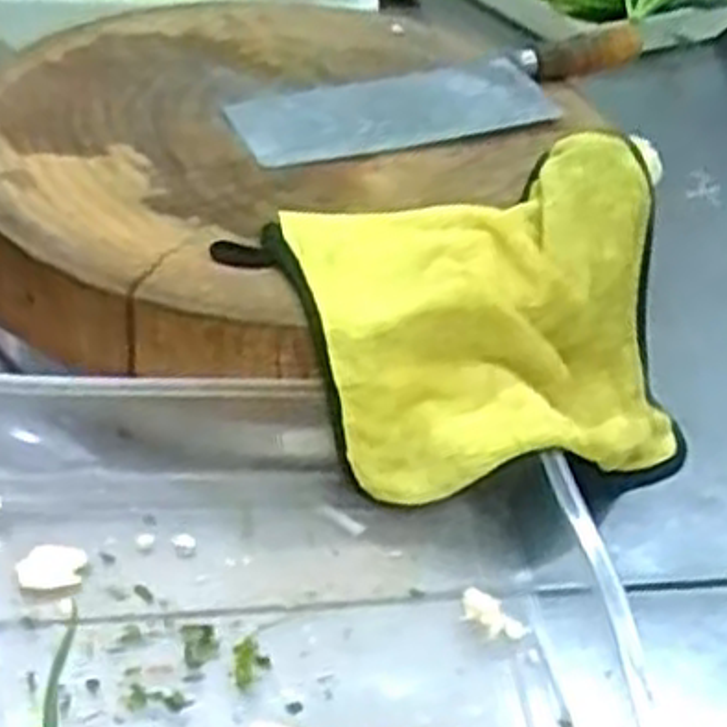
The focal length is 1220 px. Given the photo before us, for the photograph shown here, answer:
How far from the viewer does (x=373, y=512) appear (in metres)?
0.68

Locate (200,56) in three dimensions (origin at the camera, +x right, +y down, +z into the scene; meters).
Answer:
(-0.116, -0.218, 0.866)

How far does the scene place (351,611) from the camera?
0.62 meters

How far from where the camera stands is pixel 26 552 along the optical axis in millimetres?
621

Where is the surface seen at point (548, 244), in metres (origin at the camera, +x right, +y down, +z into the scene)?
(0.105, -0.067, 0.700)

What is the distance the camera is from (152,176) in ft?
2.56

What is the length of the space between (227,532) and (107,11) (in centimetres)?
46.4

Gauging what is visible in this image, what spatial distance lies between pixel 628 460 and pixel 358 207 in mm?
223

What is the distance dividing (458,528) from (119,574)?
0.19 m

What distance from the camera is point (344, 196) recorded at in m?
0.77

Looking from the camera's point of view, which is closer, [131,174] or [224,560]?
[224,560]

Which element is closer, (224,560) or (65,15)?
(224,560)

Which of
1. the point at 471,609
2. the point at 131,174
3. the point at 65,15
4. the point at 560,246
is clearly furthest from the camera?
the point at 65,15

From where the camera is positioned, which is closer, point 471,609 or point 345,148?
point 471,609

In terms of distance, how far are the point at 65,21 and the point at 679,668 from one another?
2.222 feet

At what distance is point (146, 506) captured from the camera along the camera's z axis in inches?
25.98

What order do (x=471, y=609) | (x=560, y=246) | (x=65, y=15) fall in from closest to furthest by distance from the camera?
(x=471, y=609) < (x=560, y=246) < (x=65, y=15)

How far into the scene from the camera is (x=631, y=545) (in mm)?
680

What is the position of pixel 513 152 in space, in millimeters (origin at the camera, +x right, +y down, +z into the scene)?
(97, -137, 800)

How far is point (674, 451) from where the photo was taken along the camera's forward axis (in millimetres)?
746

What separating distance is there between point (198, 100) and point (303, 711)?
466 mm

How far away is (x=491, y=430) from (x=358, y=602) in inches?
4.52

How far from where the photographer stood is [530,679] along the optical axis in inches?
23.82
